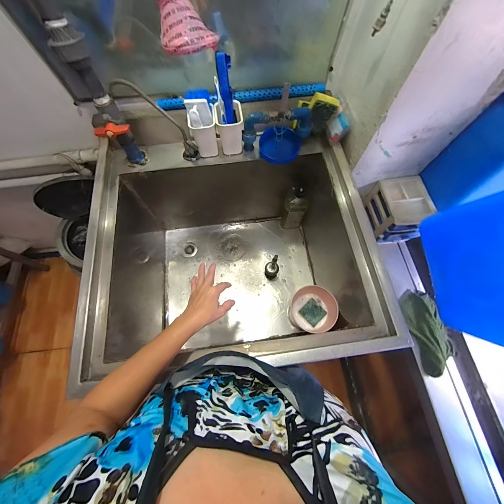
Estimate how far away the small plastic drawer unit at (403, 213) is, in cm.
77.3
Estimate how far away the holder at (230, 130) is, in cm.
66.3
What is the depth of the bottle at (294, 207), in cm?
93.8
